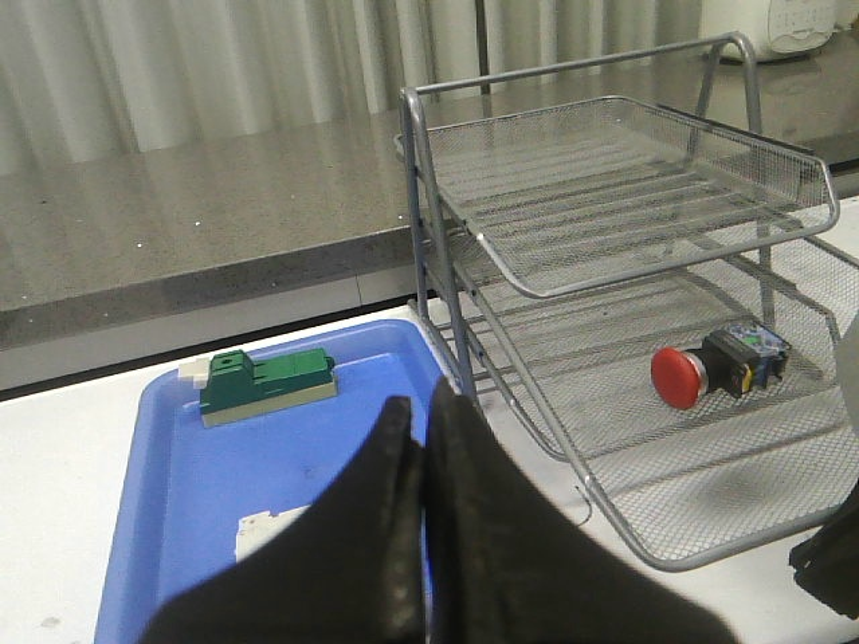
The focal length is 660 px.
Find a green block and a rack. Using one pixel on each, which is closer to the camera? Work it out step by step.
Green block: pixel (246, 388), depth ≈ 58.5 cm
Rack: pixel (595, 234), depth ≈ 49.2 cm
Depths: 49.2 < 58.5
Answer: rack
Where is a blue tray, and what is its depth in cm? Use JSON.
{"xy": [195, 479], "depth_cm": 53.1}
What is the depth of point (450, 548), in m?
0.082
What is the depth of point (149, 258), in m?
0.725
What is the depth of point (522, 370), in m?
0.405
